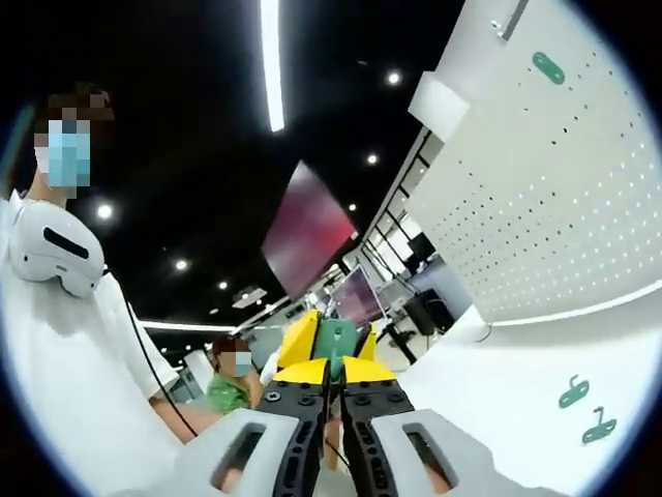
If I'm looking through this camera, how far away is pixel (x=508, y=163)?
(A) 0.21 m (B) 0.12 m

(A)

does the camera sit more than 0.87 m from pixel (x=457, y=301)
(A) No (B) Yes

(B)

What distance is there between pixel (x=508, y=163) and pixel (x=197, y=317)?
(A) 2.47 m (B) 5.93 m (C) 3.83 m

(B)

what's the real distance pixel (x=253, y=233) to pixel (x=461, y=278)
(A) 1.98 m (B) 3.56 m

(B)

